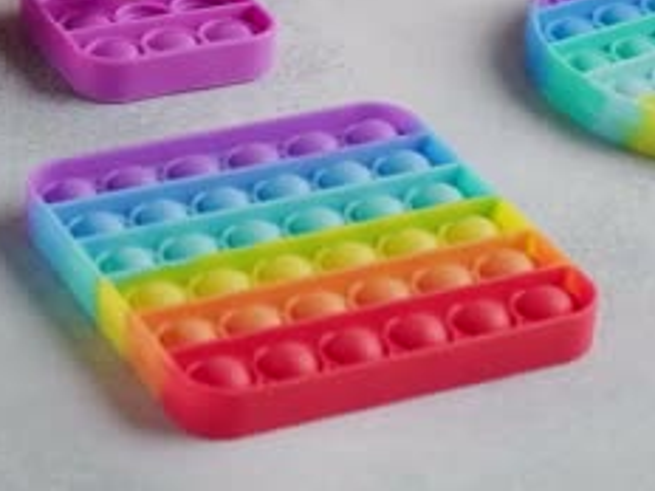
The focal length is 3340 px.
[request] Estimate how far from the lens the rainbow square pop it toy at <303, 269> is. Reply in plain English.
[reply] The rainbow square pop it toy at <303, 269> sits about 33.7 inches away.
